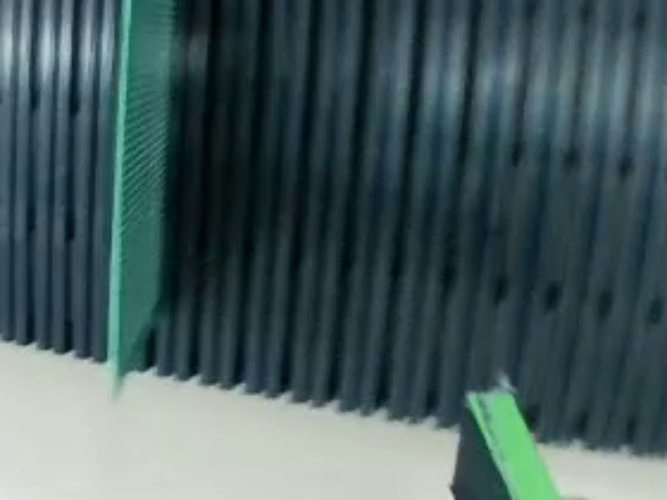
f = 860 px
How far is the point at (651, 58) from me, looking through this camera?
23.2 cm
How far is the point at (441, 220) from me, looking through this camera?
25.3 cm
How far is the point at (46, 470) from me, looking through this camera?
31.5 cm
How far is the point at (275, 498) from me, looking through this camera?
29.3 cm
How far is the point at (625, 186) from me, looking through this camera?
24.1 cm
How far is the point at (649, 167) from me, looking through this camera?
23.9 cm
